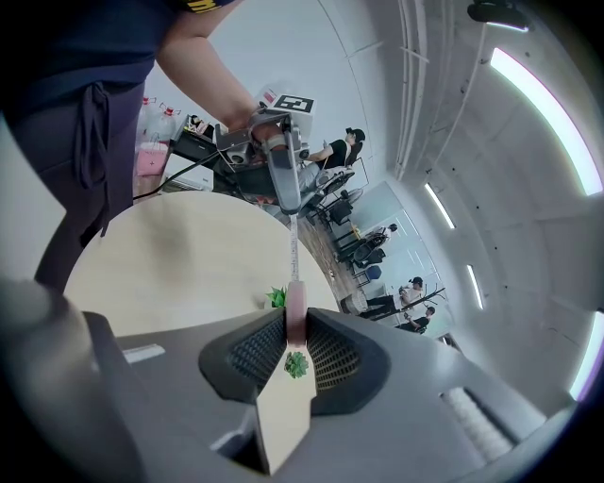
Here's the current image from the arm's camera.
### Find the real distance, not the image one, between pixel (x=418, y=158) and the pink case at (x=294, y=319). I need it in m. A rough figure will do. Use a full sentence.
The estimated distance from the pink case at (x=294, y=319) to pixel (x=418, y=158) is 4.5 m.

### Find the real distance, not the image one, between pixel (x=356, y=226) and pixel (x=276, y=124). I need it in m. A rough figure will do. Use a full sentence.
The estimated distance from pixel (x=276, y=124) to pixel (x=356, y=226) is 4.1 m.

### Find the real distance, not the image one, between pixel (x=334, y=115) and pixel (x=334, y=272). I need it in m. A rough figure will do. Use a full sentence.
The estimated distance from pixel (x=334, y=272) to pixel (x=334, y=115) is 3.0 m.

